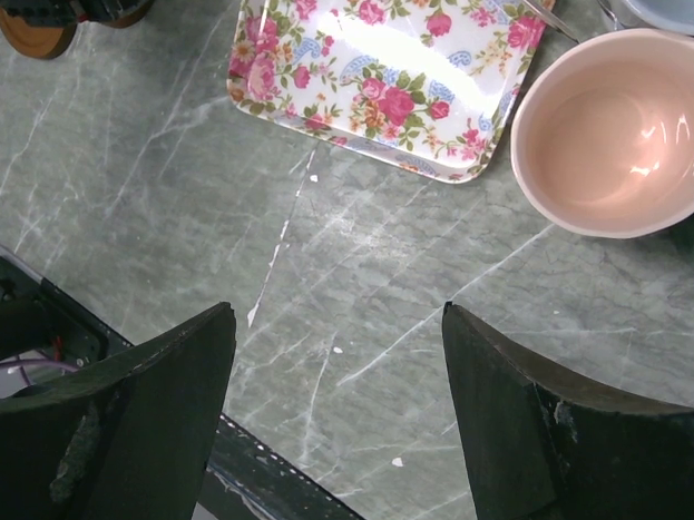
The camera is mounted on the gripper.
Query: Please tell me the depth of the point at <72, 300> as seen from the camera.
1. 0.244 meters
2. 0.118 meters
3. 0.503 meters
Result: 3. 0.503 meters
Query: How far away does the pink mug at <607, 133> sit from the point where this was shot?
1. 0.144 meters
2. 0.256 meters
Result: 2. 0.256 meters
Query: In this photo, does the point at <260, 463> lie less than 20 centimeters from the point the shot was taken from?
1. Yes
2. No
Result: 2. No
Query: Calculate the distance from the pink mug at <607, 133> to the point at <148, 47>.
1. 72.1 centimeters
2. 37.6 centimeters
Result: 2. 37.6 centimeters
